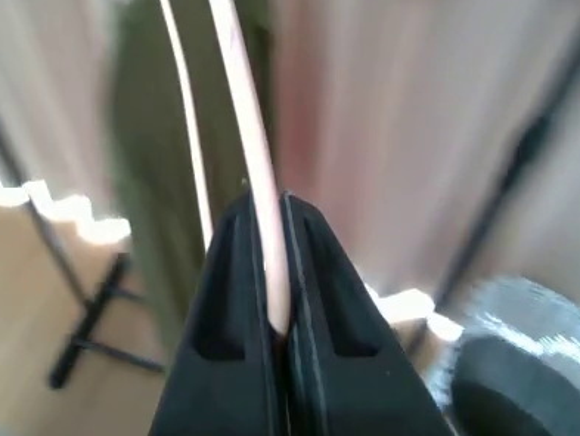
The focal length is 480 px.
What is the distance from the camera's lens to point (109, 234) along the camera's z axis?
48.44 inches

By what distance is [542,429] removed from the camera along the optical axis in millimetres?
812

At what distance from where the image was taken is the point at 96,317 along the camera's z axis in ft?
3.615

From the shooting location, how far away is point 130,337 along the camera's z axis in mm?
1081

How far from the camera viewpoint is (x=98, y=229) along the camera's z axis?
1.220m
